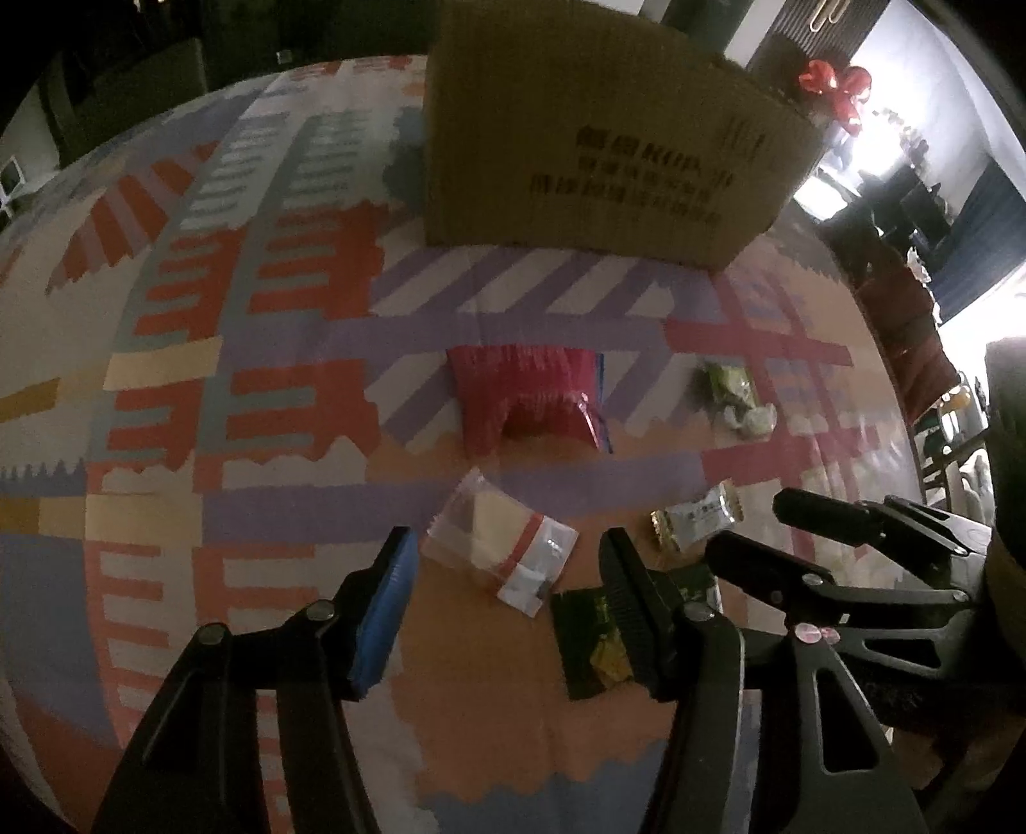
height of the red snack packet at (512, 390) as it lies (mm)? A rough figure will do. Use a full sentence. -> The red snack packet at (512, 390) rises 30 mm from the work surface.
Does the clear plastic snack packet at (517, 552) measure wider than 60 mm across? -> no
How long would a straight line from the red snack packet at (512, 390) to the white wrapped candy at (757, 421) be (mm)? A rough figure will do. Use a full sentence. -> Measured in 3D, the distance from the red snack packet at (512, 390) to the white wrapped candy at (757, 421) is 160 mm.
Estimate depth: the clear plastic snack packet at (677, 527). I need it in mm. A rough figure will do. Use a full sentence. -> From the viewpoint of this photo, the clear plastic snack packet at (677, 527) is 181 mm away.
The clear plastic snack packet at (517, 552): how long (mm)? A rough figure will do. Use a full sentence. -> Judging from the image, the clear plastic snack packet at (517, 552) is about 59 mm long.
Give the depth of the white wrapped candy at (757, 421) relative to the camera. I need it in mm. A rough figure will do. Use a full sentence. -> The white wrapped candy at (757, 421) lies at roughly 210 mm from the camera.
